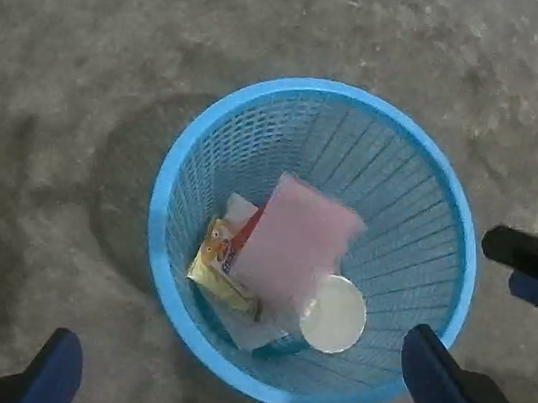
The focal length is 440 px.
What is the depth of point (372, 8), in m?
0.679
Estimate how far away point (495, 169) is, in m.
0.622
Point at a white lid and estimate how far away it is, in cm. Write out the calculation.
Pixel: (334, 313)
Edges: (314, 349), (355, 285)
Span in pixels = √((355 - 314)² + (349 - 285)²) = 76 px
Physical span ≈ 7.1 cm
Distance = focal length × physical span / span in pixels = 440 × 7.1 / 76 = 41.1 cm
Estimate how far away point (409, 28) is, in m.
0.681
